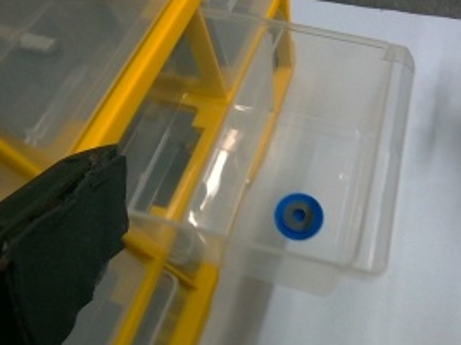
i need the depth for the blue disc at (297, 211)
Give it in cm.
22.4 cm.
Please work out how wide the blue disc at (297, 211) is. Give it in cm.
2.7 cm.
